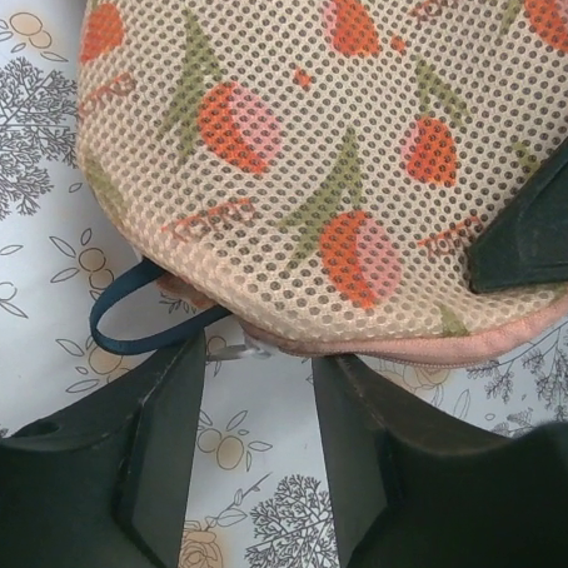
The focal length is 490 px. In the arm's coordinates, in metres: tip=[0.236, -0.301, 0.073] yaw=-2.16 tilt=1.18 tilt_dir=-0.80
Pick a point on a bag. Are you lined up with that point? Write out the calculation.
Bag: pixel (303, 144)
Where the gripper would land if lowered vertically: (257, 340)
Error right in the image ≈ -0.006 m (measured parallel to the ground, though from here the point appears right of the landing spot)
Error up in the image ≈ 0.045 m
Image right, in the arm's axes = (cos(yaw), sin(yaw)) = (cos(-2.16), sin(-2.16)) = (-0.556, -0.831)
Image up, in the arm's axes = (-sin(yaw), cos(yaw)) = (0.831, -0.556)
Move = error right × image right + error up × image up = -0.006 × (-0.556, -0.831) + 0.045 × (0.831, -0.556) = (0.041, -0.020) m
New position = tip + move = (0.236, -0.301) + (0.041, -0.020) = (0.277, -0.321) m
Distance to move = √(0.041² + (-0.020)²) = 0.046 m
Lined up (within 0.02 m)? 0.046 ≥ 0.02, so no
